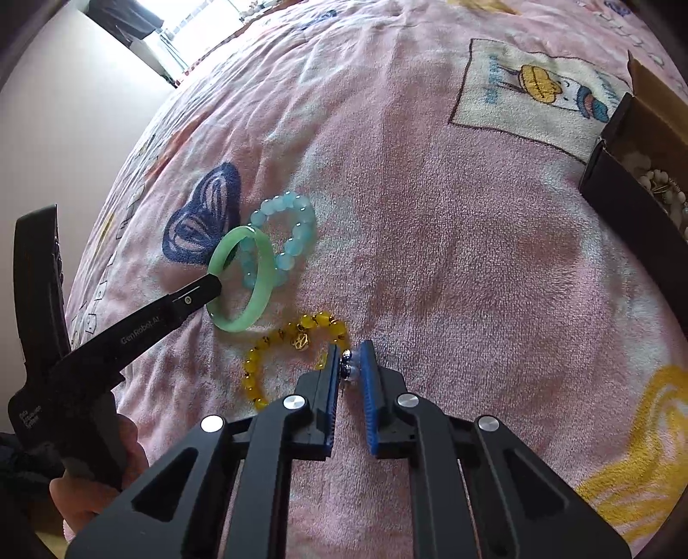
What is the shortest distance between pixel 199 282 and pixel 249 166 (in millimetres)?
113

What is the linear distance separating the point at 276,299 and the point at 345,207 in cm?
6.9

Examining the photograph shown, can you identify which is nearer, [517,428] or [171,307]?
[517,428]

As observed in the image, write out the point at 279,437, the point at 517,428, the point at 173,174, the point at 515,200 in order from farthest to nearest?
the point at 173,174
the point at 515,200
the point at 517,428
the point at 279,437

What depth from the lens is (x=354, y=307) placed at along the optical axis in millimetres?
135

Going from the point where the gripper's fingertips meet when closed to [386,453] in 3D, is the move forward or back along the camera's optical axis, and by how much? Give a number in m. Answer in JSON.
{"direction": "back", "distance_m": 0.063}

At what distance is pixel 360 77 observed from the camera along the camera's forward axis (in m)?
0.18

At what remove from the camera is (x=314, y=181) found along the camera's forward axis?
16.8cm

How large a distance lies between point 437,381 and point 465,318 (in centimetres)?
3.0

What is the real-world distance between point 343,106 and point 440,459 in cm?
22.5

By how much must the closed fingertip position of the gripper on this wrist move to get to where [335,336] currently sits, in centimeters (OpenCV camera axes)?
(-0.7, -0.9, 0.6)

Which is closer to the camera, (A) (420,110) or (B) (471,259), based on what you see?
(B) (471,259)

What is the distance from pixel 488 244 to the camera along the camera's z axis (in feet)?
0.35

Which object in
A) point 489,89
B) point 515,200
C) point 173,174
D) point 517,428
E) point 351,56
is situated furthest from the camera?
point 173,174

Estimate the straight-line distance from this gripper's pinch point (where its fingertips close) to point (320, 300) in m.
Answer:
0.04

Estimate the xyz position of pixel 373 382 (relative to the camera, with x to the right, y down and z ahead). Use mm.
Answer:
(9, 35, 90)

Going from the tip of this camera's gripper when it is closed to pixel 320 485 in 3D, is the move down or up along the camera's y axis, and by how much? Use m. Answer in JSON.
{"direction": "down", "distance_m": 0.069}

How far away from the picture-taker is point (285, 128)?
0.20 m

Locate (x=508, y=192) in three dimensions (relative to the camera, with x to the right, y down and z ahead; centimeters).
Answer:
(8.0, -4.5, 10.7)

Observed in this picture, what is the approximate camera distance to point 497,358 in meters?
0.10

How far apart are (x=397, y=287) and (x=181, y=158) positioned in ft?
1.18

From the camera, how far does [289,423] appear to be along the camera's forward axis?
70 millimetres

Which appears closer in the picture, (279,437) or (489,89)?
(279,437)

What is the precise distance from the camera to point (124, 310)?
0.25 metres

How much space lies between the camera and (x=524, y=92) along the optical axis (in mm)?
123

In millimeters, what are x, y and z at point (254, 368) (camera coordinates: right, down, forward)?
(-57, 52, 149)

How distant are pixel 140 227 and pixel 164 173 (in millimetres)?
92
